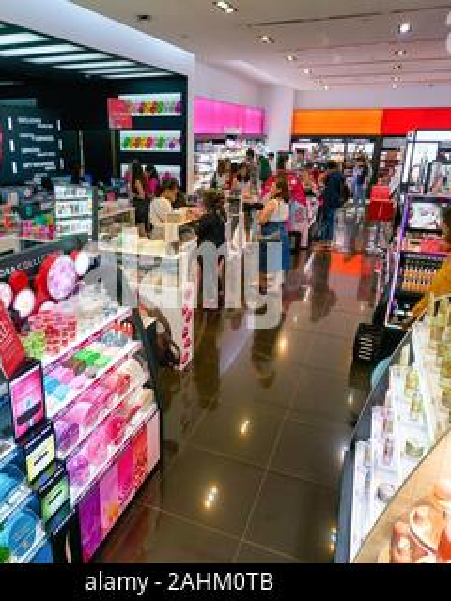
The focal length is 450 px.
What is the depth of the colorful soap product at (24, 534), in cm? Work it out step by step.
Opposite edges: (3, 545), (37, 515)
Physical size ≈ 18.9 cm
Apparent size = √((37 - 3)² + (545 - 515)²) = 45 px
Distance from the camera = focal length × physical size / apparent size = 450 × 18.9 / 45 = 189.0 cm
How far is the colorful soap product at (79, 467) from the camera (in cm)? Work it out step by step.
Opposite edges: (76, 453), (81, 487)
Physical size ≈ 18.2 cm
Apparent size = √((81 - 76)² + (487 - 453)²) = 34 px
Distance from the camera = focal length × physical size / apparent size = 450 × 18.2 / 34 = 240.9 cm
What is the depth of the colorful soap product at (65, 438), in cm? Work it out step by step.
Opposite edges: (63, 419), (63, 455)
Physical size ≈ 17.6 cm
Apparent size = 455 - 419 = 36 px
Distance from the camera = focal length × physical size / apparent size = 450 × 17.6 / 36 = 220.0 cm
